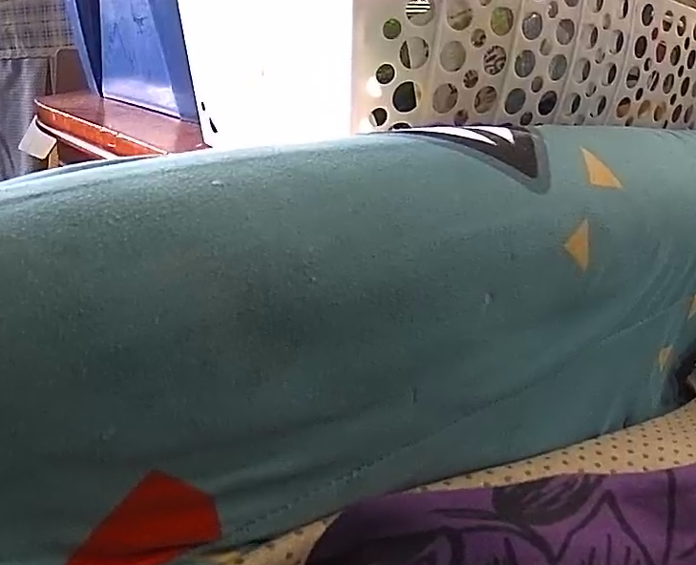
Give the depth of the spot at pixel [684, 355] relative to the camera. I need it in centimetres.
Approximately 41.1 centimetres
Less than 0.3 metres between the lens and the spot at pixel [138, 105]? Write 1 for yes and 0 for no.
0
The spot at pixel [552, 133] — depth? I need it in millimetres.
Approximately 309 millimetres
